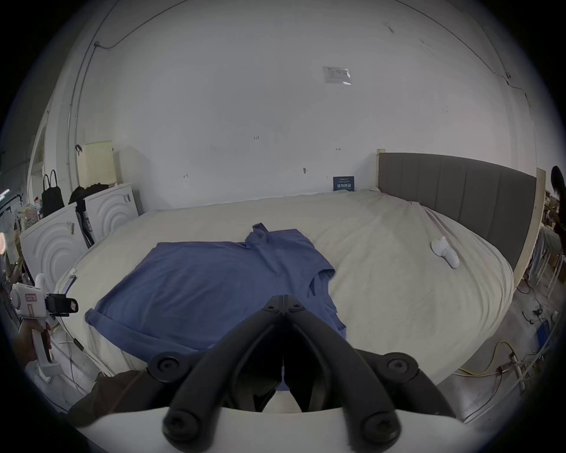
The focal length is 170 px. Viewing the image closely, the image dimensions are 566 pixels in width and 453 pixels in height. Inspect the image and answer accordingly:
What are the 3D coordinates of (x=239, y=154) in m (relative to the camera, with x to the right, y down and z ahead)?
(-0.334, -0.547, 1.177)

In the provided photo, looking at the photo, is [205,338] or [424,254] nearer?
[205,338]

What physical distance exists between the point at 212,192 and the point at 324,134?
0.994 metres

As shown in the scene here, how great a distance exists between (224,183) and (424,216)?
4.338 feet

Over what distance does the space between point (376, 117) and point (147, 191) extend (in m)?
2.172

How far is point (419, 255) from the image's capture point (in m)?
0.386

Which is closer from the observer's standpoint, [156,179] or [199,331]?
[199,331]

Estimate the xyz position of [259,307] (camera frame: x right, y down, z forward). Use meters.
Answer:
(-0.049, 0.165, 0.317)

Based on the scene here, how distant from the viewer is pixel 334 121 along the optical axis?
3.537 ft

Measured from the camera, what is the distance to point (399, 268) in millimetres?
360

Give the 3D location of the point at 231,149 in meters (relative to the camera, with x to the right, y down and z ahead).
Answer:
(-0.399, -0.589, 1.160)

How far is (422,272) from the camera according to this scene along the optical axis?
327mm

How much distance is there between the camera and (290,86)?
0.975 metres

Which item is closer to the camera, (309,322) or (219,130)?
(309,322)

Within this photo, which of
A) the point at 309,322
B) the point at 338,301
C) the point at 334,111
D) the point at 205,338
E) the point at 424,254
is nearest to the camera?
the point at 309,322

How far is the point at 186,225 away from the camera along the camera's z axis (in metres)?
0.783

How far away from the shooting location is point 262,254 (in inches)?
18.32

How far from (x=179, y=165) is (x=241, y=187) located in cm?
59.9

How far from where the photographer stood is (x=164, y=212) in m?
1.126

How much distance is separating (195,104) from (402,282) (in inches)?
64.91

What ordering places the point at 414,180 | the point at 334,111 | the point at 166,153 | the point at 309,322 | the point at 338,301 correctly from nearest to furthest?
1. the point at 309,322
2. the point at 338,301
3. the point at 414,180
4. the point at 334,111
5. the point at 166,153

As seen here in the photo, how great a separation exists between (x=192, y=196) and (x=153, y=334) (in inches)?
50.43

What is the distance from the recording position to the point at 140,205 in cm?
129.7
